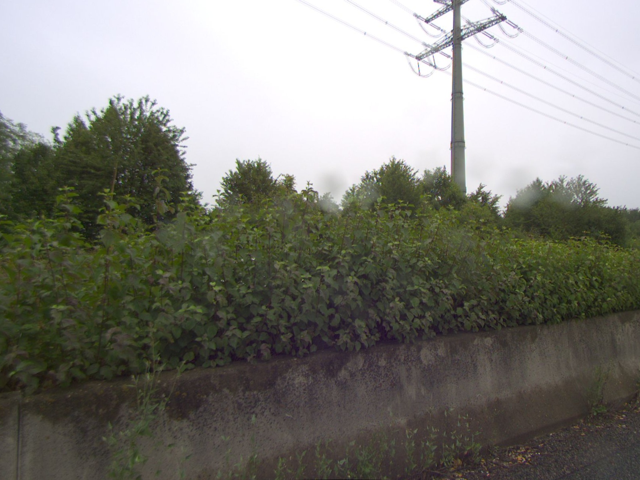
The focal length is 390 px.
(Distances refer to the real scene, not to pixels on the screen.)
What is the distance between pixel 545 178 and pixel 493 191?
28.0ft

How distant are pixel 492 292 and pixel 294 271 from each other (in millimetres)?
1822

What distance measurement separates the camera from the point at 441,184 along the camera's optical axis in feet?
139

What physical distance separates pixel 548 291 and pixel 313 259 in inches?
88.6

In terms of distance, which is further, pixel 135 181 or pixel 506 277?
pixel 135 181

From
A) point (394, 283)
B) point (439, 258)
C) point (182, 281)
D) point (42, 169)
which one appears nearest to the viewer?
point (182, 281)

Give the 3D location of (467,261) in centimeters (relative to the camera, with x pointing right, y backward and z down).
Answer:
(121, -314, 17)

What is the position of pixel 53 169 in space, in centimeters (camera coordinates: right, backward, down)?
(-1649, -2563, -421)

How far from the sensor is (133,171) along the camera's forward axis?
25992 mm

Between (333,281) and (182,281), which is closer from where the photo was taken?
(182,281)

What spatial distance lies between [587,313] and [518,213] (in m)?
45.6

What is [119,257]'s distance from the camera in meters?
2.08

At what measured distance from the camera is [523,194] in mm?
50883

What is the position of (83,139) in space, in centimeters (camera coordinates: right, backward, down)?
(-1540, -2681, -630)

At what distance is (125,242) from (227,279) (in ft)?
2.22

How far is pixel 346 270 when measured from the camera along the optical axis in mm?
2726

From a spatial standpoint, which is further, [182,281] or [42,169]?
[42,169]

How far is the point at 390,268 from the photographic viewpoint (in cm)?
299

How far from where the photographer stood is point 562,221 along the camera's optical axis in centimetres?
4039

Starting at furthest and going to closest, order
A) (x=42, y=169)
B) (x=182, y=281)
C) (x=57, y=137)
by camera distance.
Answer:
(x=57, y=137)
(x=42, y=169)
(x=182, y=281)

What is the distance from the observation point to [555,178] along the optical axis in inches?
1572

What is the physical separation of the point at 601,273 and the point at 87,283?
4.48 m

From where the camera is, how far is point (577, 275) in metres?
3.62
